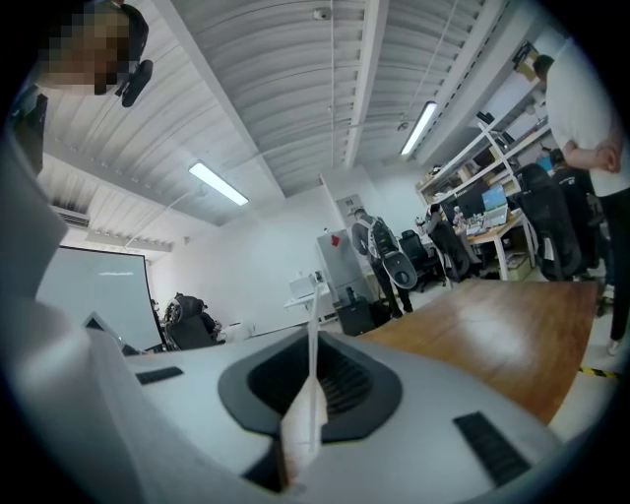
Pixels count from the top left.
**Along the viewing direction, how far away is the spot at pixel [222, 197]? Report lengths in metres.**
2.552

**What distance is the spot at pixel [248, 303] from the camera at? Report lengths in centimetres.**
289.1

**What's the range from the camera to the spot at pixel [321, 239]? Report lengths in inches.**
90.8

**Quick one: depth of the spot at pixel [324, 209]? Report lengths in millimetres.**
3043

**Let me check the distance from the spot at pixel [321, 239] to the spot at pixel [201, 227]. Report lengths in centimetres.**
311.1

